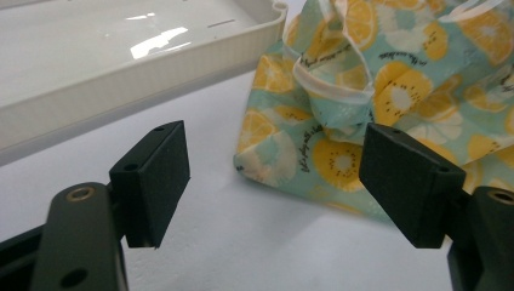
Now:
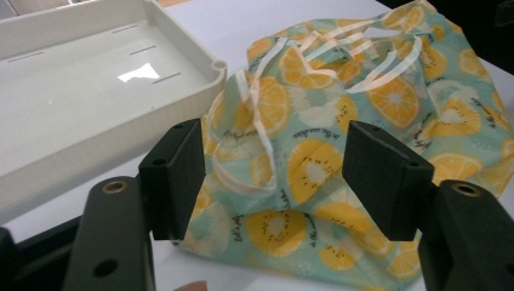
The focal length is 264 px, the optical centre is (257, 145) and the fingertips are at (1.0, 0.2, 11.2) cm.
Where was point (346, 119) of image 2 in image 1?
[434, 46]
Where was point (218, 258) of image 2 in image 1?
[283, 188]
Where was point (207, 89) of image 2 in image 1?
[267, 27]
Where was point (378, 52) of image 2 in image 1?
out of view
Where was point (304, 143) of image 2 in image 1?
[391, 64]
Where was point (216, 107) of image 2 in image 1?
[289, 30]
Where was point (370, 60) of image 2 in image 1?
out of view
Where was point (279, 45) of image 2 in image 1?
out of view
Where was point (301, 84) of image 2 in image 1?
[388, 3]
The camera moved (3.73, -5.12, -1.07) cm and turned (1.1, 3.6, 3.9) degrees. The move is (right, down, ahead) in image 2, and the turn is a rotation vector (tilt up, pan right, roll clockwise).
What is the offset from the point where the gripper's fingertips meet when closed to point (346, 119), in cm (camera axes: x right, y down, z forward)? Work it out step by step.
Match in image 1: (434, 46)
Lens distortion: small
Corrected for the turn = (434, 46) rotated by (-1.1, -3.6, -3.9) degrees = (403, 45)
Parallax in y = 45 − 119 = -74 px
Pixels from centre = 45 − 145 = -100 px
Depth = (focal length × move down − pixels from centre × move ahead) / parallax = (264 × (-5.12) − (-100) × (-1.07)) / (-74) = (-1351.68 − 107) / (-74) = -1458.68 / (-74) = 19.7 cm
Right of the camera = (x − centre x) × depth / focal length = (346 − 257) × 19.7 / 264 = 6.6 cm
Down from the camera = (y − centre y) × depth / focal length = (119 − 145) × 19.7 / 264 = -1.9 cm
Offset = (right, down, depth) − fingertips = (6.6, -1.9, 19.7) − (1.0, 0.2, 11.2) = (5.6, -2.1, 8.5) cm
If I closed now, would that point be between the fingertips? no
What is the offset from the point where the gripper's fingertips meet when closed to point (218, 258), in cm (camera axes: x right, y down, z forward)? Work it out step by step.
Match in image 1: (283, 188)
Lens distortion: small
Corrected for the turn = (283, 188) rotated by (-1.1, -3.6, -3.9) degrees = (269, 192)
Parallax in y = 192 − 258 = -66 px
Pixels from centre = 192 − 145 = 47 px
Depth = (focal length × move down − pixels from centre × move ahead) / parallax = (264 × (-5.12) − 47 × (-1.07)) / (-66) = (-1351.68 − (-50.29)) / (-66) = -1301.39 / (-66) = 19.7 cm
Right of the camera = (x − centre x) × depth / focal length = (218 − 257) × 19.7 / 264 = -2.9 cm
Down from the camera = (y − centre y) × depth / focal length = (258 − 145) × 19.7 / 264 = 8.4 cm
Offset = (right, down, depth) − fingertips = (-2.9, 8.4, 19.7) − (1.0, 0.2, 11.2) = (-3.9, 8.2, 8.5) cm
If I closed now, would that point be between the fingertips? no
